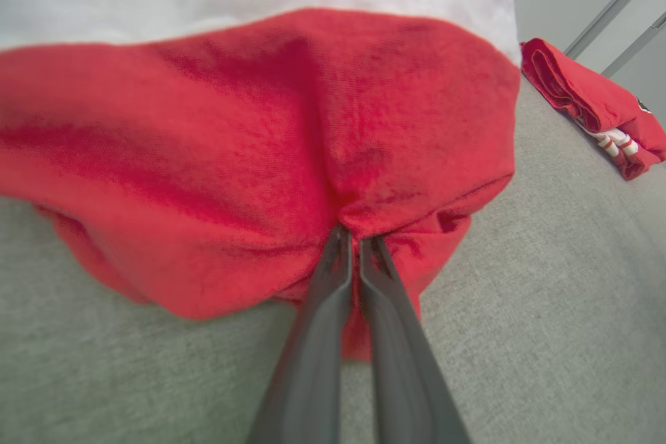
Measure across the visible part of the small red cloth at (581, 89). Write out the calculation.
Physical size: about 17.3 cm
Edges: (532, 39), (655, 163)
Apparent size = sqrt((655 - 532)^2 + (163 - 39)^2) = 175 px
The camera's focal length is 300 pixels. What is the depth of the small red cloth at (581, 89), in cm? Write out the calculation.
Depth = focal length * physical size / apparent size = 300 * 17.3 / 175 = 29.7 cm
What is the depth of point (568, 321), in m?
0.156
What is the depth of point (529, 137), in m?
0.239
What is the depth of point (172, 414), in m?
0.082
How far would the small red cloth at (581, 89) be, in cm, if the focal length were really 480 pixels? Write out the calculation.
Depth = focal length * physical size / apparent size = 480 * 17.3 / 175 = 47.5 cm
